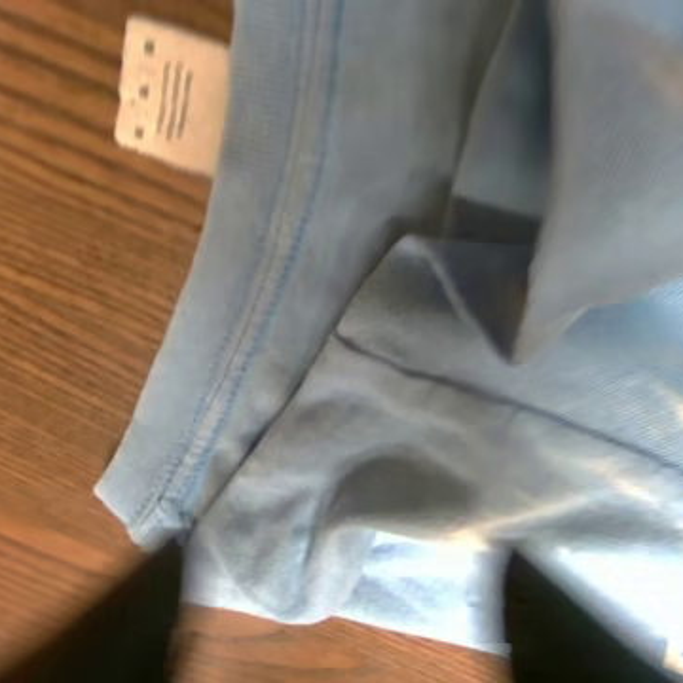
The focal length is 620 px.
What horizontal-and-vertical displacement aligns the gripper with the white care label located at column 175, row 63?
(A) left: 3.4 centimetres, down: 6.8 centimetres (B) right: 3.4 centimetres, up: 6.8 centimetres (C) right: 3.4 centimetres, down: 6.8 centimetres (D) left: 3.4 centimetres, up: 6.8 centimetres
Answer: D
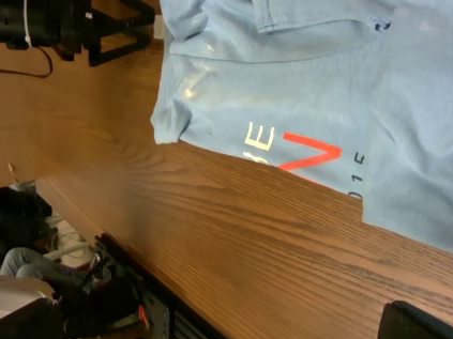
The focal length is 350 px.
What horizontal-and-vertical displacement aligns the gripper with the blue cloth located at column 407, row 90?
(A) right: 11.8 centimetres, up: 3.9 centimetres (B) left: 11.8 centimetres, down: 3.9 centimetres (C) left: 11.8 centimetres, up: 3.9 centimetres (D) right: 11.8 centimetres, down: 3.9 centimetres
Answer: A
